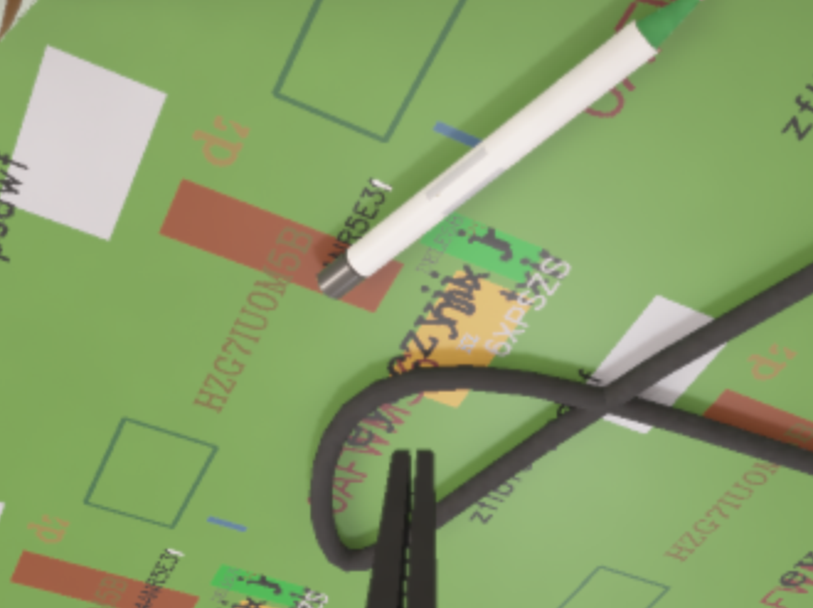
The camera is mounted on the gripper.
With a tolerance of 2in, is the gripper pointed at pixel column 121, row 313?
no
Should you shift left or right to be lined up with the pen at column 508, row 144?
right
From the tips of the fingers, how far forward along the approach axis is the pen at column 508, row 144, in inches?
3.0in
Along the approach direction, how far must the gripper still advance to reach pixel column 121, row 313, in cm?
8.0cm
